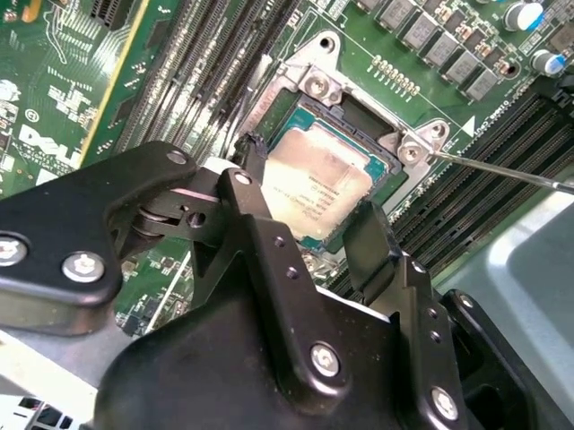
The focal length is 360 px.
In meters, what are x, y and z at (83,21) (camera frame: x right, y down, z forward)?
(-0.072, -0.068, 0.125)

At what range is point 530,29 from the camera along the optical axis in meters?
0.12

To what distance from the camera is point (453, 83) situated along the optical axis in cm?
13.3

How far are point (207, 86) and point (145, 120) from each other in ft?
0.09

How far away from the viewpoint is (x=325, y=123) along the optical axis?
13.8cm

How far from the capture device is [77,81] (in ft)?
0.45

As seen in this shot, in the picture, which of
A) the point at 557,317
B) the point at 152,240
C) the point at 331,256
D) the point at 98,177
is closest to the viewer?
the point at 98,177

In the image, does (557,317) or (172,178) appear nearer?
(172,178)

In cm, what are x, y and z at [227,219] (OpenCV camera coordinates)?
(-1.7, 0.2, 10.2)

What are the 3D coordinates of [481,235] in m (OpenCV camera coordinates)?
(0.093, 0.011, 0.167)

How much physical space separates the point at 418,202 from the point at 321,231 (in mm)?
46

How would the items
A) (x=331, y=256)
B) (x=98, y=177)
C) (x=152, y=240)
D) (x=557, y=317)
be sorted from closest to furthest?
(x=98, y=177) < (x=152, y=240) < (x=557, y=317) < (x=331, y=256)

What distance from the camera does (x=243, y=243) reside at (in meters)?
0.09

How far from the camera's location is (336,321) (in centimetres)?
8.2

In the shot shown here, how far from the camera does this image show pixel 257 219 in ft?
0.30

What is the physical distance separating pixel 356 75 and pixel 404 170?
45mm

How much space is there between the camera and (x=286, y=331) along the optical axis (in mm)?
66

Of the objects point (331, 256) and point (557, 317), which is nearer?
point (557, 317)

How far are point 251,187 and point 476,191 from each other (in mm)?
103

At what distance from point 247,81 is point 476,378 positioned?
0.12m

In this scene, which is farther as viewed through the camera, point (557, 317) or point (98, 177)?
point (557, 317)

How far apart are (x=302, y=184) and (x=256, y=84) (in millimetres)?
43

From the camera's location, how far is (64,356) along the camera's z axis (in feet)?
0.19
